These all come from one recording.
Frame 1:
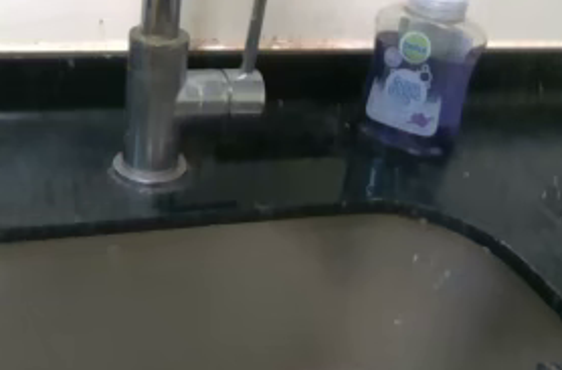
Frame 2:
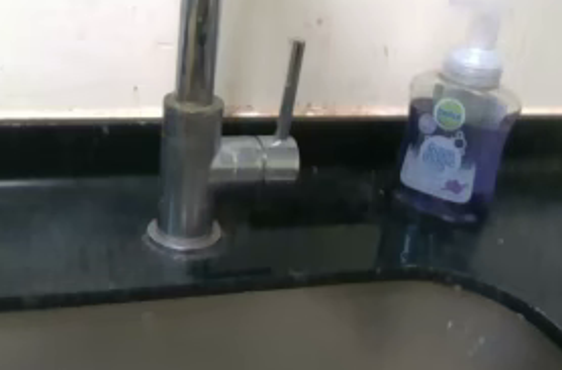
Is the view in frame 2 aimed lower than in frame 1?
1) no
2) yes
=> 1
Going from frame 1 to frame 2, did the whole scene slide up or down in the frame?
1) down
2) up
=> 1
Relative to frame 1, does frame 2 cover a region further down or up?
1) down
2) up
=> 2
